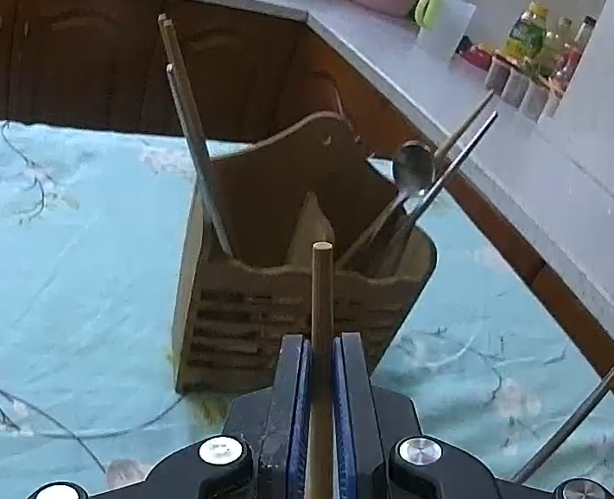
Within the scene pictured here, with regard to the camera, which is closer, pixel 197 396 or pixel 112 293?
pixel 197 396

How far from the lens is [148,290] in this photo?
414 millimetres

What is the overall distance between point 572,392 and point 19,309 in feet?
1.619

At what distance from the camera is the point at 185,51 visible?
1.223 metres

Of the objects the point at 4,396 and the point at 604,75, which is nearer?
the point at 4,396

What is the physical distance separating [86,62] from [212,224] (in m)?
1.089

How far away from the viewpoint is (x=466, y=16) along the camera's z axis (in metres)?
1.250

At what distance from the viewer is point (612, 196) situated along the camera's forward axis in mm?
829

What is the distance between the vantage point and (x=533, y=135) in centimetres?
95.6

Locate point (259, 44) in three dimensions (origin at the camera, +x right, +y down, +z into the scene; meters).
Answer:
(-0.122, -0.515, 1.274)

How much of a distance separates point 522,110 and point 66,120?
1.096 metres

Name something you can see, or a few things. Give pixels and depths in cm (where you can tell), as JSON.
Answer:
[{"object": "spoon", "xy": [411, 174], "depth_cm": 35.2}, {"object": "wooden chopstick", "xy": [318, 476]}, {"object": "wooden holder", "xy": [290, 304], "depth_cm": 31.9}]

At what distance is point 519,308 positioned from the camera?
1.831 feet

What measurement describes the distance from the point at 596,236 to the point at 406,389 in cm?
42.5

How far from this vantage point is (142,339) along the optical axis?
14.73 inches

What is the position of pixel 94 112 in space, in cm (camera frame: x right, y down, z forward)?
(-54.0, -34.0, 124.5)

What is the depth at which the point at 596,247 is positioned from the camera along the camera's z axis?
0.629 m

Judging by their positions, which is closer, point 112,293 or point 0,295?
point 0,295
